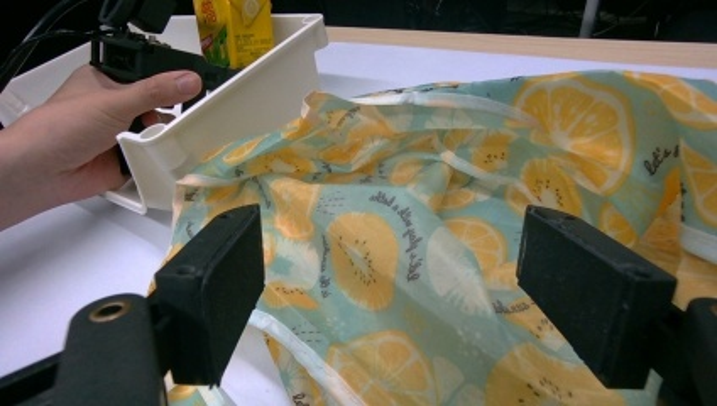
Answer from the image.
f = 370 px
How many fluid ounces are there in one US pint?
There are 16 US fluid ounces in one US pint.
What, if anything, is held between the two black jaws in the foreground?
Nothing is visibly gripped
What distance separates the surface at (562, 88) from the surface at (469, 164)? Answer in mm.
approx 85 millimetres
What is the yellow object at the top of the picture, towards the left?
It is a yellow carton that looks like a drink box.
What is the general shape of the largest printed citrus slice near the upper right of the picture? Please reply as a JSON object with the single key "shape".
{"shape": "round"}
